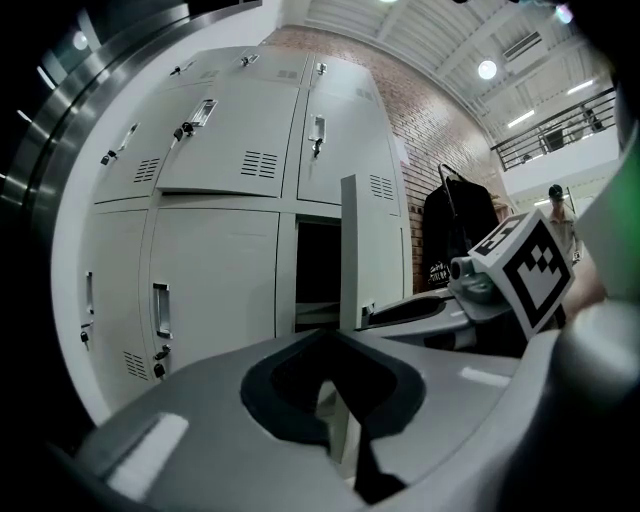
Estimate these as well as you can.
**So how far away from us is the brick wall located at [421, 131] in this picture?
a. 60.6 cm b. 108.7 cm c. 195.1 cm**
b. 108.7 cm

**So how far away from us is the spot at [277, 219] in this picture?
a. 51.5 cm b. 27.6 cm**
b. 27.6 cm

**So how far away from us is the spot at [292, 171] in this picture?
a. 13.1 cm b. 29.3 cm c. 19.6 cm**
b. 29.3 cm

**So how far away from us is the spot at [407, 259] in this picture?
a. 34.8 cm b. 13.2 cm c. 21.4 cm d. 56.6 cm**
a. 34.8 cm

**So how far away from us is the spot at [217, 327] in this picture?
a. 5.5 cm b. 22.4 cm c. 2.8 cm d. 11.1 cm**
b. 22.4 cm

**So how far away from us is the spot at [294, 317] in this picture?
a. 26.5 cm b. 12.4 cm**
a. 26.5 cm

